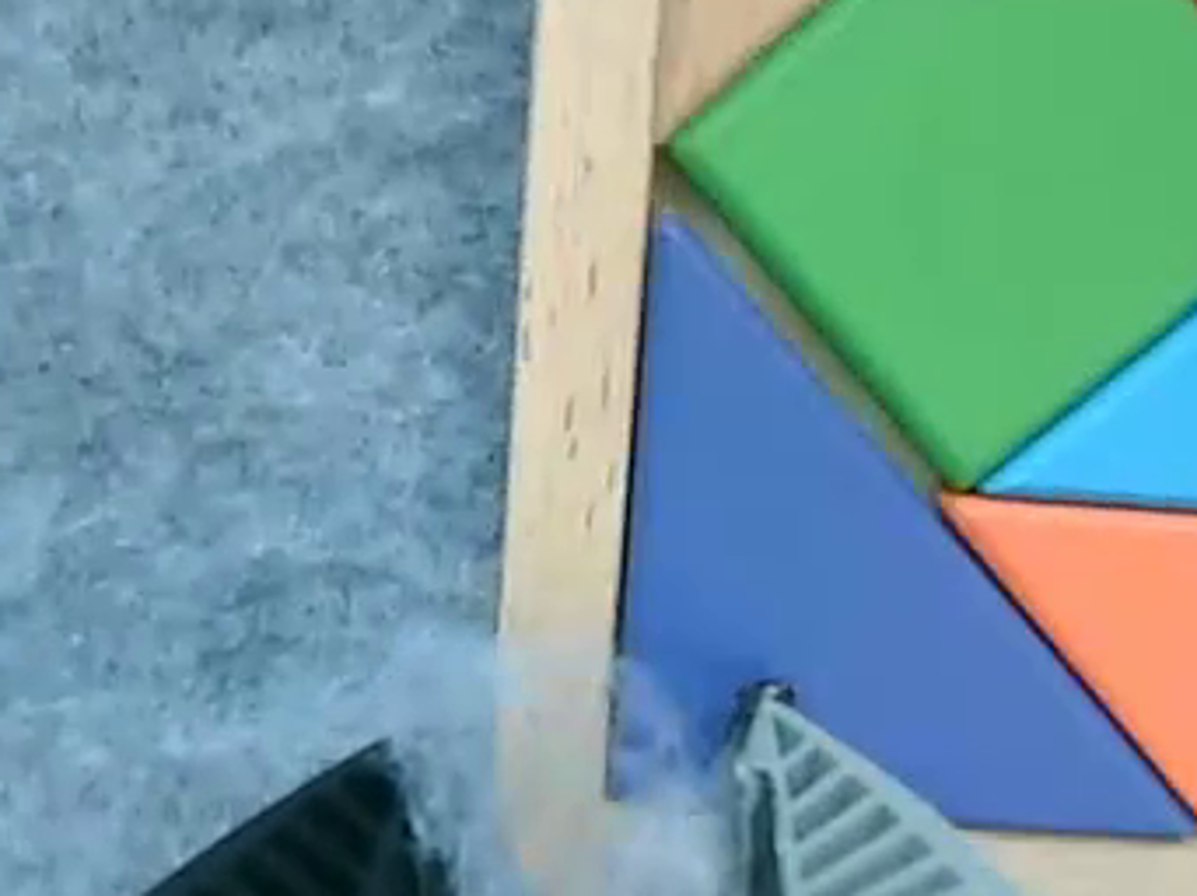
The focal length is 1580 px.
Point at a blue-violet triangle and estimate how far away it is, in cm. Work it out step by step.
Position in the image: (834, 593)
Edges: (687, 722), (943, 514)
Size in the image = sqrt((943 - 687)^2 + (722 - 514)^2) = 330 px
Physical size ≈ 2.6 cm
Distance = focal length * physical size / size in the image = 1580 * 2.6 / 330 = 12.4 cm
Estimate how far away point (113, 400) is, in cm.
13.1
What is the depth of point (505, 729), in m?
0.126
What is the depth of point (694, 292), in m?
0.120
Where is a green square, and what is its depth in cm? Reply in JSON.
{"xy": [1006, 145], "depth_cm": 11.5}
